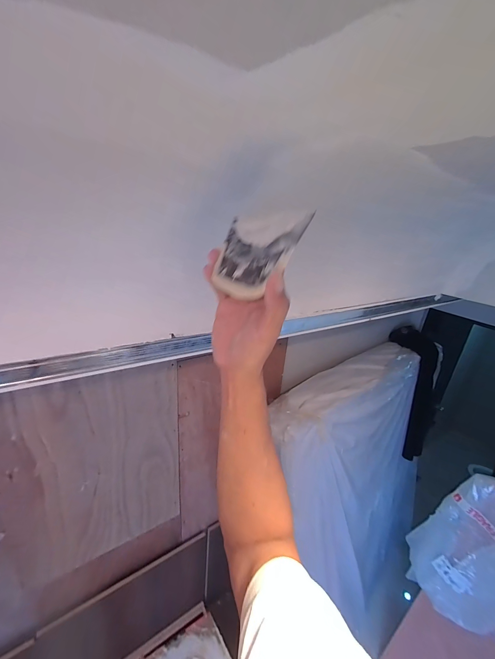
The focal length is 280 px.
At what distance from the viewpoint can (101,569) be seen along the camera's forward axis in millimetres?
1208

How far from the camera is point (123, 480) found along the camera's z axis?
1.115 metres

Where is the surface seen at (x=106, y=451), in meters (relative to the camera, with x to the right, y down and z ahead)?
(-0.519, 0.451, 1.021)

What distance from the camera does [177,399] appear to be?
110.2 centimetres

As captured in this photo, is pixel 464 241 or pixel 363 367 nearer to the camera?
pixel 464 241

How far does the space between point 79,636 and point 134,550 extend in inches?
22.65

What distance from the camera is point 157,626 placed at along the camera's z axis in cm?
153.2

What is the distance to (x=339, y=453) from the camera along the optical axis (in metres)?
1.274

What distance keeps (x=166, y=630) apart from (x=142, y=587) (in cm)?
25.1

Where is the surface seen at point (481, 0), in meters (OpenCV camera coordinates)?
(0.891, -1.257, 1.046)

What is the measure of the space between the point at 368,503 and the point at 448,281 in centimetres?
127.7

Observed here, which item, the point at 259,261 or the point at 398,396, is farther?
the point at 398,396

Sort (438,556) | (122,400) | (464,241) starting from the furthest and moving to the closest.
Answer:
1. (438,556)
2. (464,241)
3. (122,400)

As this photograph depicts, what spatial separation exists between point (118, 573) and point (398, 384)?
1.672 meters

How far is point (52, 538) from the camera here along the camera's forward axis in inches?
40.53

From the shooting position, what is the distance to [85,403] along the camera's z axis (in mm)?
900

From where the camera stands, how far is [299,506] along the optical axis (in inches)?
44.26

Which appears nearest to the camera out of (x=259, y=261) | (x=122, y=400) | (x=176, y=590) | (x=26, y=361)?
(x=259, y=261)

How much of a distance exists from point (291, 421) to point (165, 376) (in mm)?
521

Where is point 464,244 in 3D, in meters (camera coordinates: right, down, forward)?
(0.857, -0.339, 1.087)

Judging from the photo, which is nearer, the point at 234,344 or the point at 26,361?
the point at 234,344

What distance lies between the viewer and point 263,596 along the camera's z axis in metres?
0.265

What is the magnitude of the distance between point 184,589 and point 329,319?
185.9 centimetres
